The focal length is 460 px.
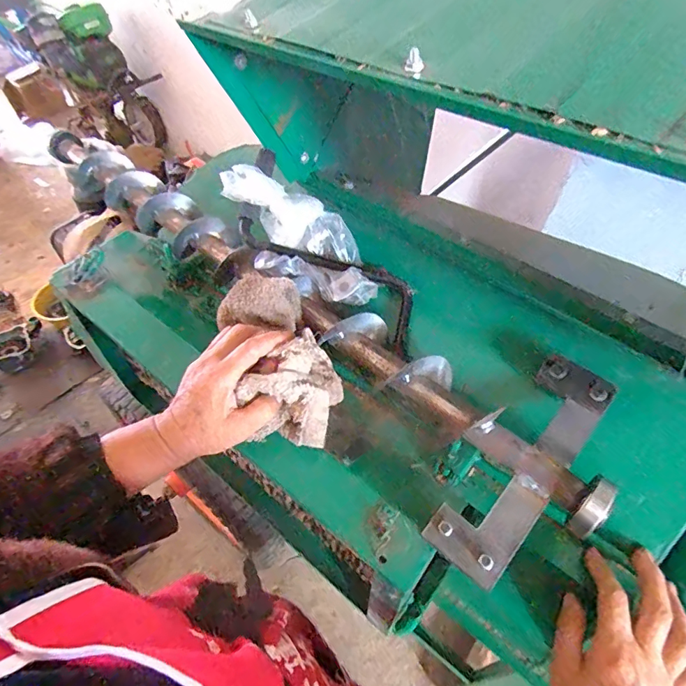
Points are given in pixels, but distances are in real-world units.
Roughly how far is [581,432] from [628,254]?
2.566 ft

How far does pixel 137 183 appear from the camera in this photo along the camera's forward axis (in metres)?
0.66

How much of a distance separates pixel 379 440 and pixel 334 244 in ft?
0.73

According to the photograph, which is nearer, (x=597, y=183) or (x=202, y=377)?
(x=202, y=377)

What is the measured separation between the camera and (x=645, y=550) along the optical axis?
39.6cm

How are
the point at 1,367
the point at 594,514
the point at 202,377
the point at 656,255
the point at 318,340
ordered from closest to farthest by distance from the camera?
the point at 594,514 < the point at 202,377 < the point at 318,340 < the point at 656,255 < the point at 1,367

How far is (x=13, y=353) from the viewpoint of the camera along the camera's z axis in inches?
75.82

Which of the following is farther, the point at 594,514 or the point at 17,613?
the point at 594,514

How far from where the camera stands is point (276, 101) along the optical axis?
0.51m

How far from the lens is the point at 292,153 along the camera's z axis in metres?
0.60

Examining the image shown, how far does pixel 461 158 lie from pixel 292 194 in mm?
865

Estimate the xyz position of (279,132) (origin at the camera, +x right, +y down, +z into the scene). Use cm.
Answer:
(-7.9, -26.0, 55.5)

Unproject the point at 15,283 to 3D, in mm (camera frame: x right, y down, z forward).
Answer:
(-1718, -311, 2343)

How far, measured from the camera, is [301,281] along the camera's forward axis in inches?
19.58

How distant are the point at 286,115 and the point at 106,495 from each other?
45.2 centimetres

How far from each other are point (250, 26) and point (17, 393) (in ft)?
6.96

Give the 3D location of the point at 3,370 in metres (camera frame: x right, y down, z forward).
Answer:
(-1.447, 0.118, 1.917)

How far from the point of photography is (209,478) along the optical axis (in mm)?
898

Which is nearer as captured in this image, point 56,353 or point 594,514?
point 594,514

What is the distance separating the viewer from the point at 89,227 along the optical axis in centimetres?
98.6

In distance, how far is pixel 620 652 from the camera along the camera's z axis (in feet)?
1.14

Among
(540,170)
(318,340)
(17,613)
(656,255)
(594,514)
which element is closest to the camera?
(17,613)

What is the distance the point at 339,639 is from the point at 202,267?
1.13 metres
